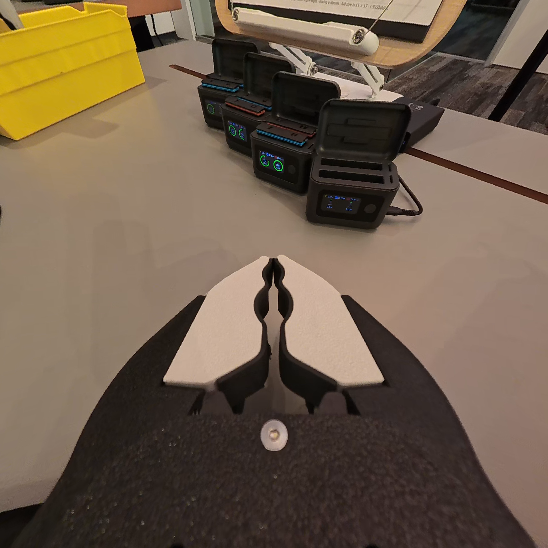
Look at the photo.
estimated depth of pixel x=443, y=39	3019 mm
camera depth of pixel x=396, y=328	174 mm
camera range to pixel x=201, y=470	44 mm
